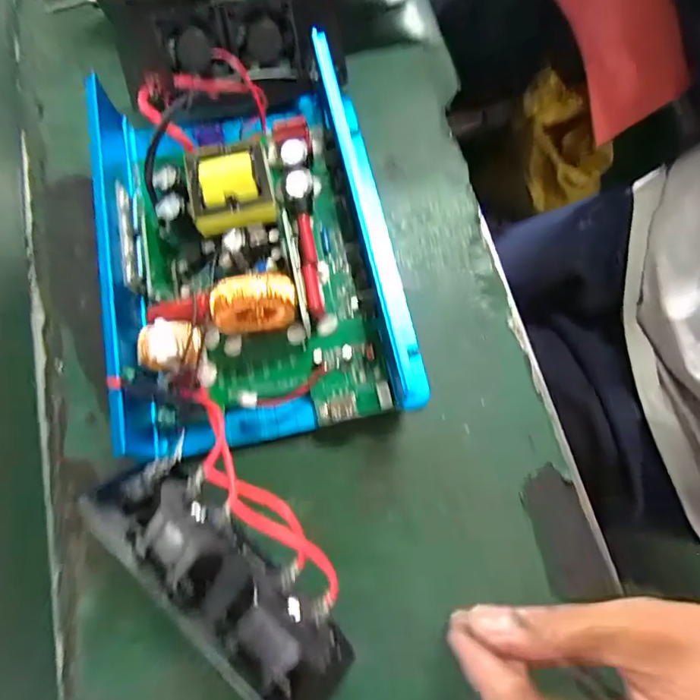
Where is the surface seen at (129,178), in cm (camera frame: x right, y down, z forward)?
(-13.4, -10.4, 28.6)

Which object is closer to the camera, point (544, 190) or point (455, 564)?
point (455, 564)

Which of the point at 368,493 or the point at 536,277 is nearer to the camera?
the point at 368,493

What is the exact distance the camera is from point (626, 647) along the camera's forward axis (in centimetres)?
17.3

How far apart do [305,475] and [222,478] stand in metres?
0.057

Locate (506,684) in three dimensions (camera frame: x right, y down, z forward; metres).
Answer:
(0.059, 0.126, 0.177)

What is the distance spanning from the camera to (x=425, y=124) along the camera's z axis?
328mm

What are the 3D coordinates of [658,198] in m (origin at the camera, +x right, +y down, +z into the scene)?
(0.255, -0.125, 0.389)

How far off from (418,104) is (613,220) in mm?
191

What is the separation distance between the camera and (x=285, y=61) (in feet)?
0.969

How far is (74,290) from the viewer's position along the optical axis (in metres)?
0.292

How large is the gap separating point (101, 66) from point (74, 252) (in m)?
0.139

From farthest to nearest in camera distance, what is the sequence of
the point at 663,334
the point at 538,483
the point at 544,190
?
1. the point at 544,190
2. the point at 663,334
3. the point at 538,483

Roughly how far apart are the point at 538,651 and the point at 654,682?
0.038 m

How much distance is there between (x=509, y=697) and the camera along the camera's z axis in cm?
17.4

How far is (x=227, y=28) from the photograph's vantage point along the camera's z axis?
0.278 meters

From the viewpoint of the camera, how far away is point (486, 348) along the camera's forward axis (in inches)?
11.16

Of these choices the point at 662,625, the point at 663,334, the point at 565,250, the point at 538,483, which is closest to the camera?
the point at 662,625

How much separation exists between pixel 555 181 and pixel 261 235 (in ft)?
3.087

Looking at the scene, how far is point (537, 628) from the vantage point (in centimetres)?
18.8

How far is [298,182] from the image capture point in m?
0.257

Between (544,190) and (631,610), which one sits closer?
(631,610)

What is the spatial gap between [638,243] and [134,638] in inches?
17.29
